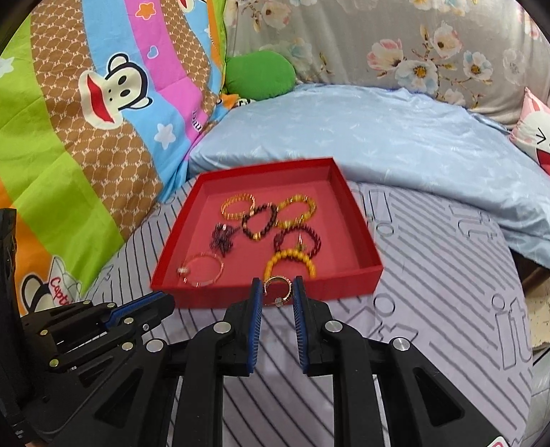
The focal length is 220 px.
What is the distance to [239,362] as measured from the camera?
0.062m

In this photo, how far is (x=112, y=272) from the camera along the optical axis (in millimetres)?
290

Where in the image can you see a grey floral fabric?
[402, 40]

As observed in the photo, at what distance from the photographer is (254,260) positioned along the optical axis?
0.912 feet

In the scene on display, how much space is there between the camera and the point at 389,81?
799 mm

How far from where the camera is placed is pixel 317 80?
94.1 centimetres

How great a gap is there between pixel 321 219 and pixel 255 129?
1.163ft

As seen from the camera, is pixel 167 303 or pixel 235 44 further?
pixel 235 44

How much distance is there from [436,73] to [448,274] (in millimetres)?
1029

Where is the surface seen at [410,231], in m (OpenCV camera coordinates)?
(0.193, 0.010, 0.274)

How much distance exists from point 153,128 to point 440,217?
574mm

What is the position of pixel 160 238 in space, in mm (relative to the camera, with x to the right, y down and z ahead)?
(-190, 24, 333)

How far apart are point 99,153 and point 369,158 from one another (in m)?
0.513

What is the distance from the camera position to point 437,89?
27.59 inches

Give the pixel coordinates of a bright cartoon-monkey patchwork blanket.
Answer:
(98, 108)

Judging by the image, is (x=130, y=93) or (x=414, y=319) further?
(x=130, y=93)

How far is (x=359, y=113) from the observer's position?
23.51 inches

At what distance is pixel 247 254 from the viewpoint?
11.28 inches
